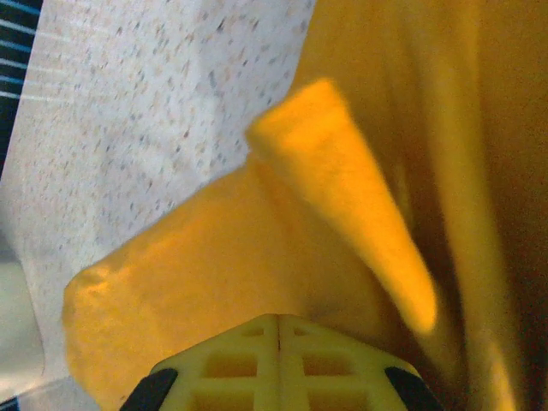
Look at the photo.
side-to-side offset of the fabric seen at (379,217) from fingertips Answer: 0.9 in to the right
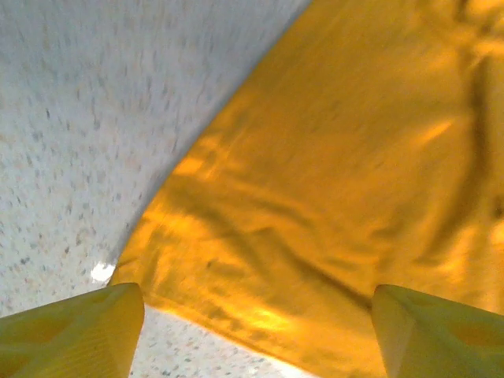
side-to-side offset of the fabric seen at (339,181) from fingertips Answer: 2.2 in to the right
